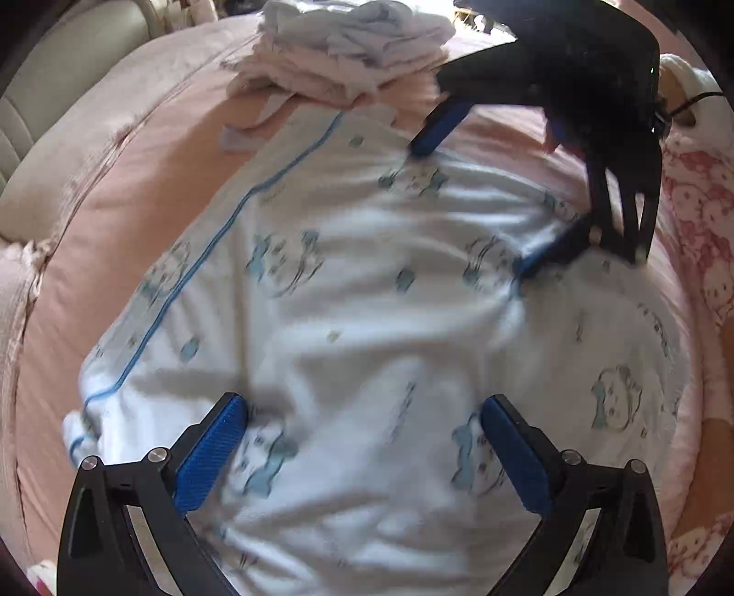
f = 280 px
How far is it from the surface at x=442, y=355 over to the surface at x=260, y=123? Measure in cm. 19.6
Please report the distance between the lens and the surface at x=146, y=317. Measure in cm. 10.8
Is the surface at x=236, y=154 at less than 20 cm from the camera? yes
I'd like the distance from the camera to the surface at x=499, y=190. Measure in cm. 13.0
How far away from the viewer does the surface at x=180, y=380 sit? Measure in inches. 3.8
